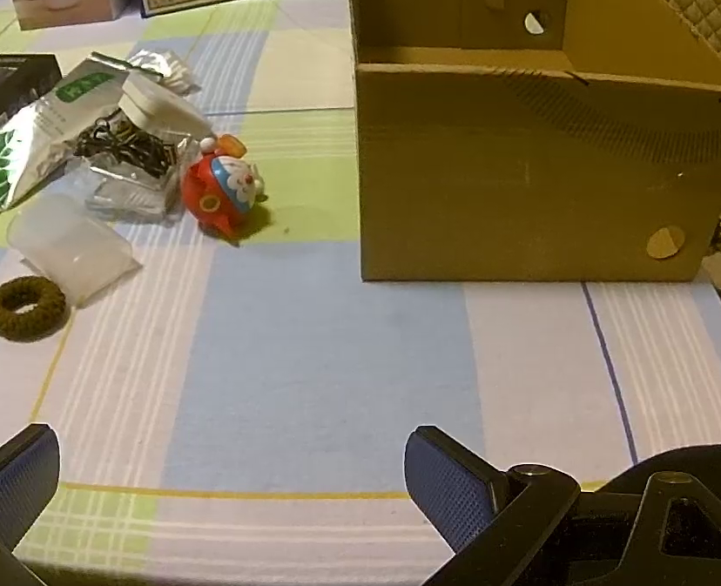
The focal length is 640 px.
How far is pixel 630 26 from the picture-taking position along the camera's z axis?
43.7 cm

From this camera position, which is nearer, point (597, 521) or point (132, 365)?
point (597, 521)

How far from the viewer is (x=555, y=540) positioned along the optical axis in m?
0.08

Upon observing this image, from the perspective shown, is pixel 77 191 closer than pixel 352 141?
Yes

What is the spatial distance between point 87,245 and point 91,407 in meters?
0.12

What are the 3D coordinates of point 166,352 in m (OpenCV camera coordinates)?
(-0.102, 0.032, 0.334)

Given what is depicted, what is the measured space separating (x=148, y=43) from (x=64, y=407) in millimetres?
474

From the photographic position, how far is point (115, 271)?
1.234 ft

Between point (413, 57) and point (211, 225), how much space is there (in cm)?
30.2

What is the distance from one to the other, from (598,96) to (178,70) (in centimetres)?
38.7

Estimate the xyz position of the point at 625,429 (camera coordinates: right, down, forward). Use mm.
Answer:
(133, 66, 299)

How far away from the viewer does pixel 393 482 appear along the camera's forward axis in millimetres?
281

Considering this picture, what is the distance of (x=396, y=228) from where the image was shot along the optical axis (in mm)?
346

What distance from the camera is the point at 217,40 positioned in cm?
63.1

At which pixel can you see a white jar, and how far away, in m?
(158, 102), 0.435 m

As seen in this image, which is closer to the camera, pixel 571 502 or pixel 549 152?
pixel 571 502

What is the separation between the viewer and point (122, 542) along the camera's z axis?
0.25 m

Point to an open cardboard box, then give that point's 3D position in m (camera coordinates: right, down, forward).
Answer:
[537,182], at (0.092, -0.055, 0.323)

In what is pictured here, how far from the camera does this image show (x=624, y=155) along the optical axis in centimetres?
31.0
